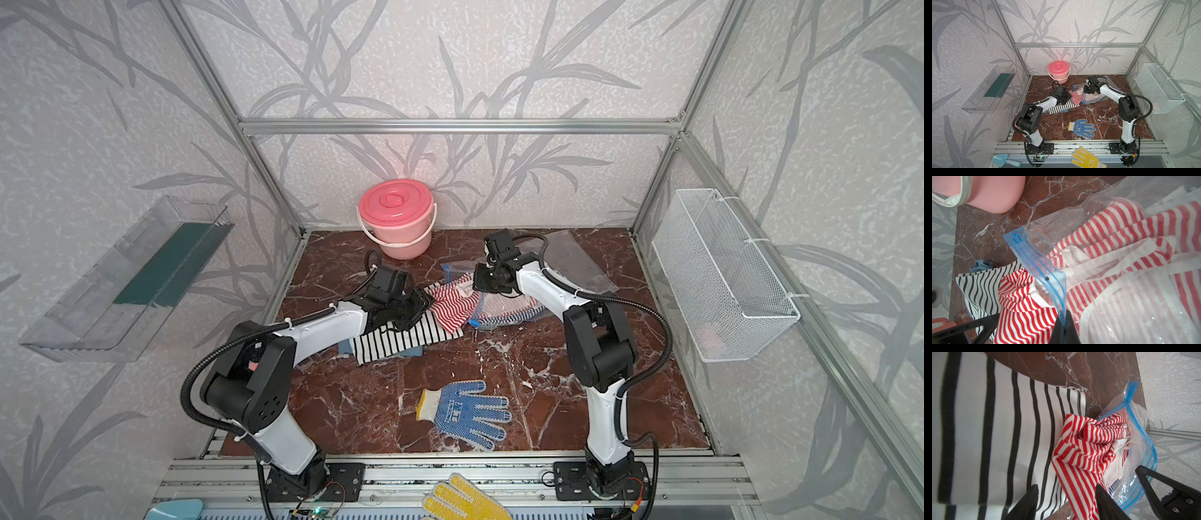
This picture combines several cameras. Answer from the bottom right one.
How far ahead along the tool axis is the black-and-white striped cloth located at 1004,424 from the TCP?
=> Approximately 0.5 cm.
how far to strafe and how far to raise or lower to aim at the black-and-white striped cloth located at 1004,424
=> 4.7 cm left, 6.3 cm up.
